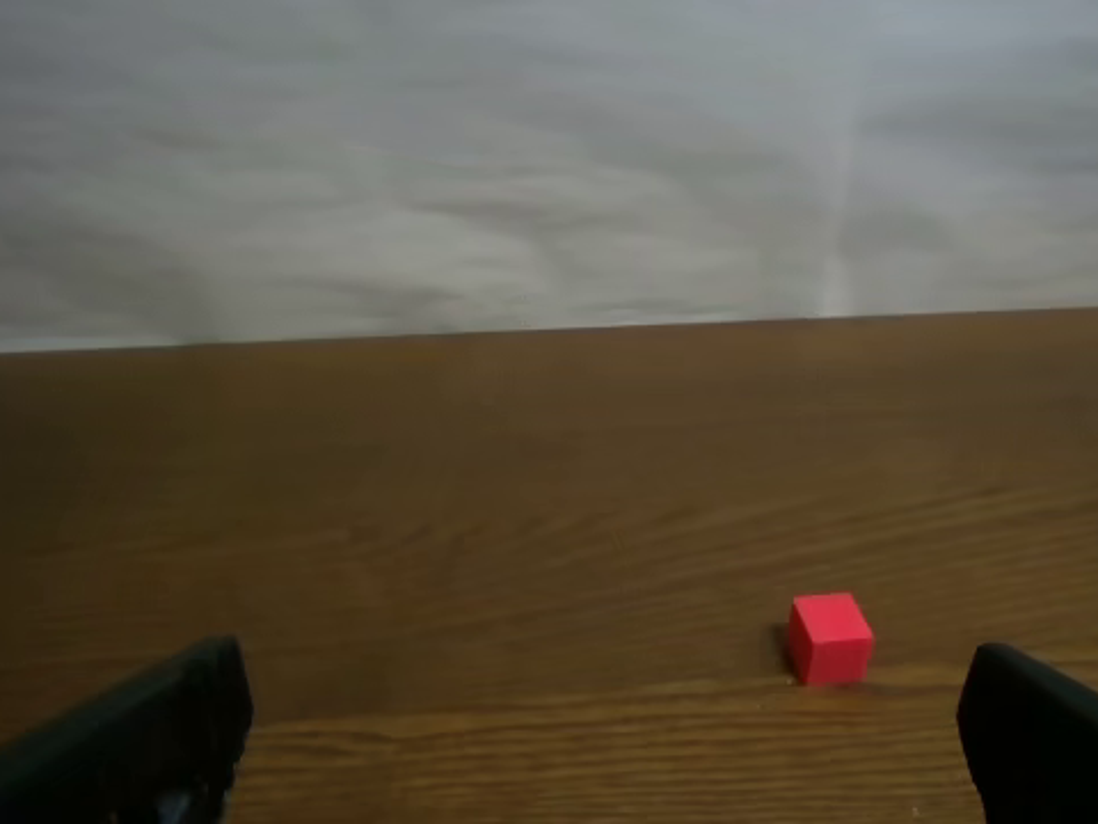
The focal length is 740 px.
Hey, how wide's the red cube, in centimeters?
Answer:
3.4 cm
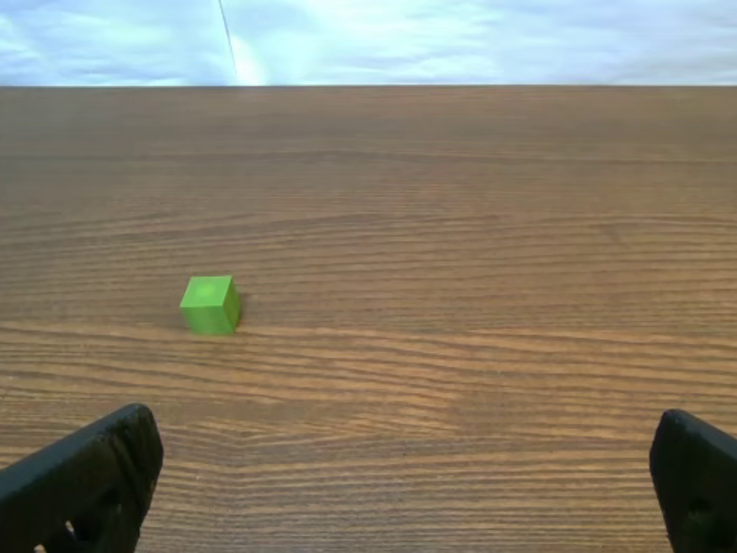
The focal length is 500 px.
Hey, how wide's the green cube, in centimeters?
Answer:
3.5 cm
